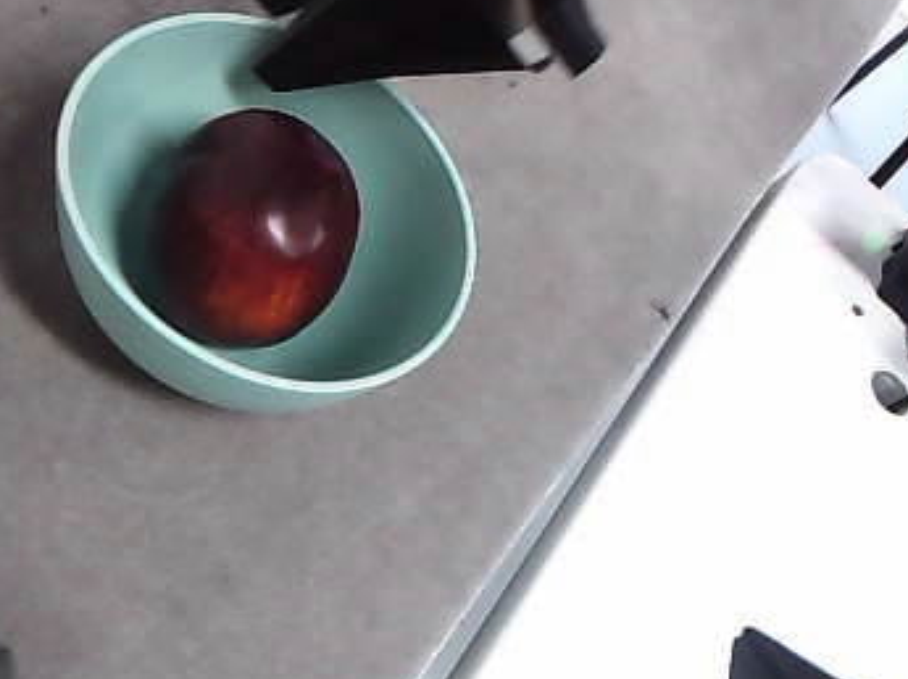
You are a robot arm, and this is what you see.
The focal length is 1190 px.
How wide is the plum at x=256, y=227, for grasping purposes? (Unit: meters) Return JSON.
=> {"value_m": 0.052}
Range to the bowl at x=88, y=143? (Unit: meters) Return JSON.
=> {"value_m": 0.334}
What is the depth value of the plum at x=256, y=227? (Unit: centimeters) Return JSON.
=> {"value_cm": 31.5}
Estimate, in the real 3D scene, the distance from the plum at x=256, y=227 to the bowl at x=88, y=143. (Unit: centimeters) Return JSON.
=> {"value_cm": 5.8}
